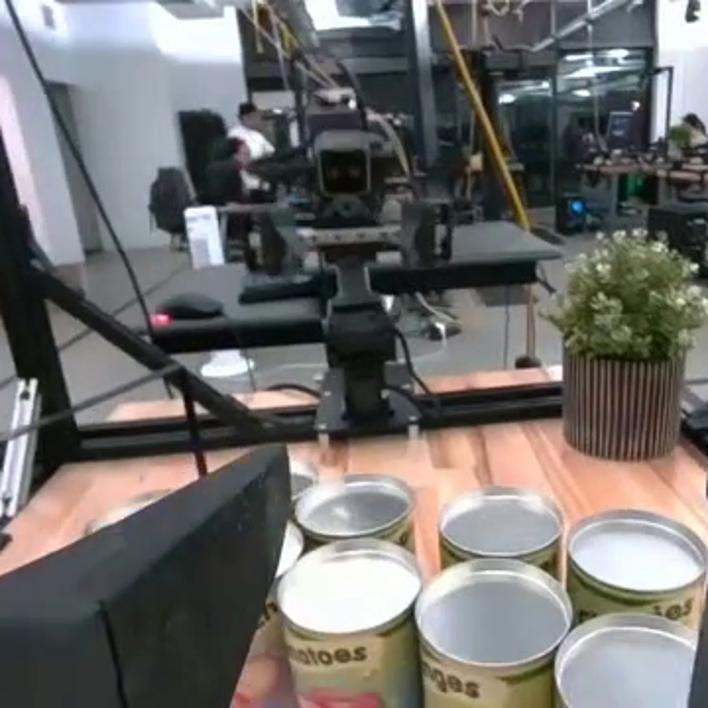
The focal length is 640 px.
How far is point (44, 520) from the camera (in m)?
0.626
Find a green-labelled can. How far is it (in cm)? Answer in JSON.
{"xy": [500, 522], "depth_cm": 34.2}
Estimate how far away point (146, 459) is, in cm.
74.2
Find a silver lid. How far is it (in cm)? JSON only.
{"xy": [496, 606], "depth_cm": 27.7}
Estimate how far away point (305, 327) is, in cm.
109.1
